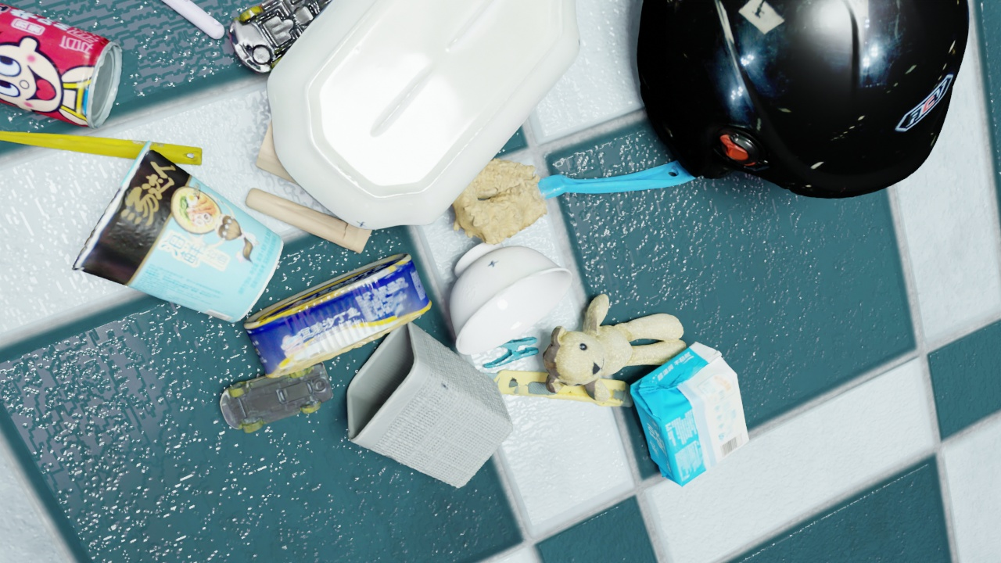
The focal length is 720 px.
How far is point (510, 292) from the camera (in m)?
0.59
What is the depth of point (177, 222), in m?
0.49
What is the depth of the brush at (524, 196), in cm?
64.3
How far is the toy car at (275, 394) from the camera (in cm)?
61.3
